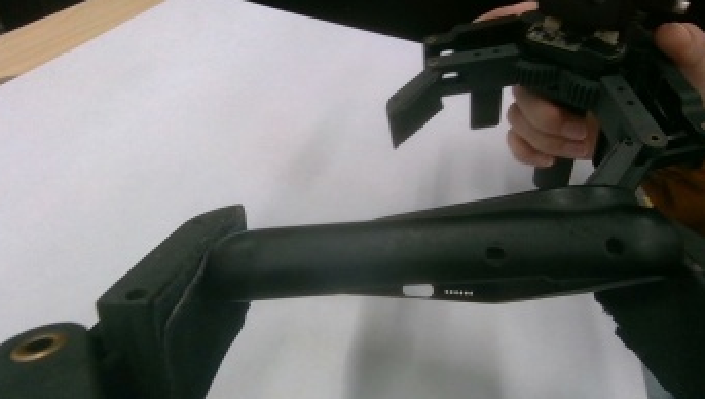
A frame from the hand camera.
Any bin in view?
no

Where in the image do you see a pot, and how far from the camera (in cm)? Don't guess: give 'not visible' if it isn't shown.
not visible

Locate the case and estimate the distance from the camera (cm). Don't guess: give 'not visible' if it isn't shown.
[438, 254], 7.4 cm

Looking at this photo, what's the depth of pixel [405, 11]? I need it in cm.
About 93.3 cm.

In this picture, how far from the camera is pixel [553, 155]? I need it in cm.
Roughly 25.0 cm.

